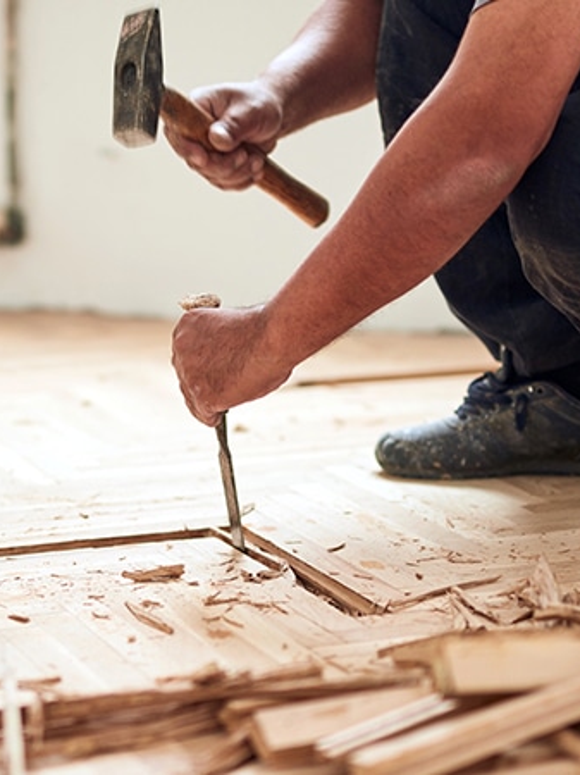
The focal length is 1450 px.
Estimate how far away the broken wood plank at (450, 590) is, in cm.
155.4
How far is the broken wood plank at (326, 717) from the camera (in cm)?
119.8
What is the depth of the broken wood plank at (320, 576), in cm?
159.3
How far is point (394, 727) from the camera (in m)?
1.158
